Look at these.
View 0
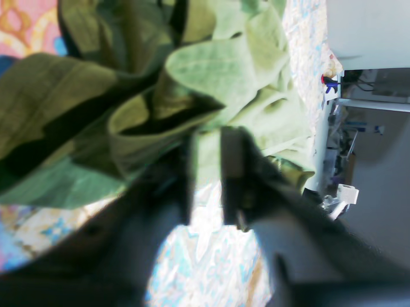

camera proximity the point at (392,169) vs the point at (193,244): point at (193,244)
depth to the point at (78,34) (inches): 5
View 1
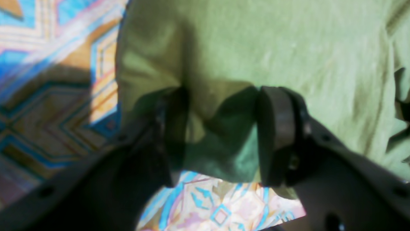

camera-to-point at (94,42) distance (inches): 4
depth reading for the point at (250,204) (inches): 7
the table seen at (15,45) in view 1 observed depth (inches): 4
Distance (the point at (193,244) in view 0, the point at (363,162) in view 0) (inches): 84
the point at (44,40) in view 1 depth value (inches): 4
